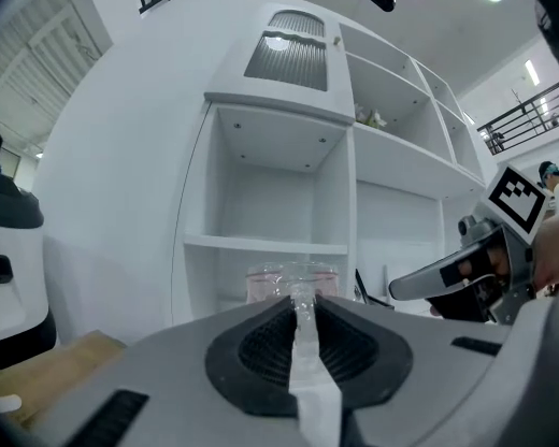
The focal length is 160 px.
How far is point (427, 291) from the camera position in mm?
117

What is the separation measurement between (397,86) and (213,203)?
70.6 cm

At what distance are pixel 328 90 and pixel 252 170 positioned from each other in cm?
30.8

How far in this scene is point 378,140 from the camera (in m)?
0.30

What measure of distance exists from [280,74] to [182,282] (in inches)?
16.59

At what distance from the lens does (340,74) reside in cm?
27.6

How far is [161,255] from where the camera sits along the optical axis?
0.42 m

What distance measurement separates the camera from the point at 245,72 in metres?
0.25

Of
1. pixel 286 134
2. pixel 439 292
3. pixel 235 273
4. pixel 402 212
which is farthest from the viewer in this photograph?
pixel 402 212

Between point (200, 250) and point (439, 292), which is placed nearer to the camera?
point (439, 292)

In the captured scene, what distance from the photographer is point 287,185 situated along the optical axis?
495 mm

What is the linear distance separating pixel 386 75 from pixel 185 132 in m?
0.71

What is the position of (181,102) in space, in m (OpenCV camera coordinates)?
(-0.387, -0.447, 0.482)

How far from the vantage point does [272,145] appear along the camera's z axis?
1.210ft

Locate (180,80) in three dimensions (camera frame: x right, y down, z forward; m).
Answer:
(-0.443, -0.593, 0.494)

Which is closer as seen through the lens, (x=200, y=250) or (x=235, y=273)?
(x=200, y=250)

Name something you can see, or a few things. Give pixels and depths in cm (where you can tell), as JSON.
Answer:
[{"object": "cup", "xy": [290, 277]}, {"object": "shelf board", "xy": [263, 244], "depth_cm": 23.6}]

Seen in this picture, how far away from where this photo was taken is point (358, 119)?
1.381 ft
